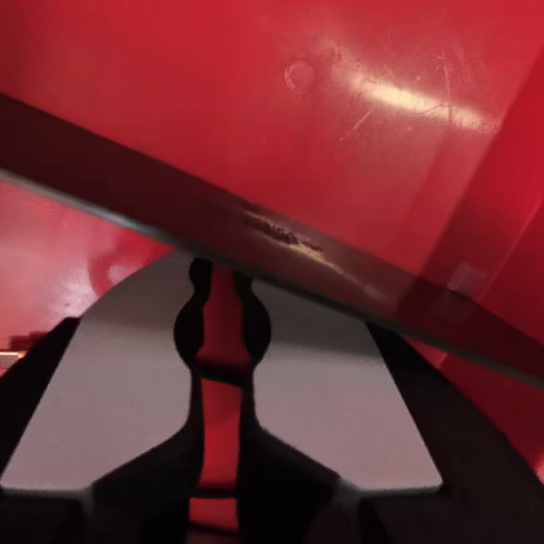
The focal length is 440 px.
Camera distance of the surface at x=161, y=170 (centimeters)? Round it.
12 cm

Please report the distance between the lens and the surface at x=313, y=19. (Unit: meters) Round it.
0.13 m

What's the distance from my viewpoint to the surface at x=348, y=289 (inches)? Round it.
3 in

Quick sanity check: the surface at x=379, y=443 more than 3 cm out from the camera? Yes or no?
yes

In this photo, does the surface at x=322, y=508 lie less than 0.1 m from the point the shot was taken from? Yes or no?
yes

